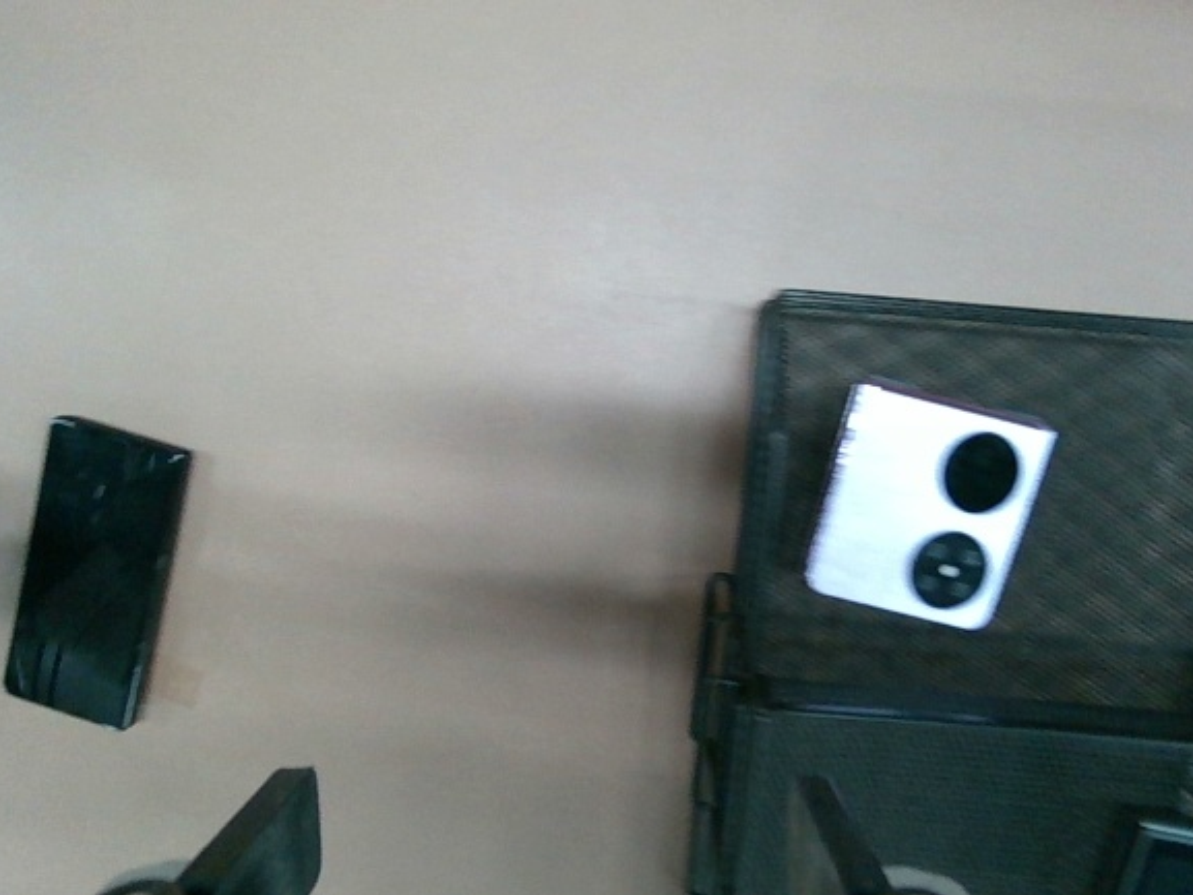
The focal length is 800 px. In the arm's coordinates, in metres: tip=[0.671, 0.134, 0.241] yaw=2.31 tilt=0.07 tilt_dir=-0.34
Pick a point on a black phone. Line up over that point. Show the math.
Black phone: at (96, 569)
Spot straight below the gripper: (618, 545)
Offset right in the picture ≈ -0.271 m
Offset up in the picture ≈ -0.010 m
Picture right, in the arm's axes = (cos(yaw), sin(yaw)) = (cos(2.31), sin(2.31)) = (-0.674, 0.739)
Picture up, in the arm's axes = (-sin(yaw), cos(yaw)) = (-0.739, -0.674)
Move = offset right × picture right + offset up × picture up = -0.271 × (-0.674, 0.739) + (-0.010) × (-0.739, -0.674) = (0.190, -0.194) m
Goal = tip + move = (0.671, 0.134) + (0.190, -0.194) = (0.861, -0.060) m
Length of the move = √(0.190² + (-0.194)²) = 0.272 m
Lined up before moving (within 0.02 m)? 0.272 ≥ 0.02, so no
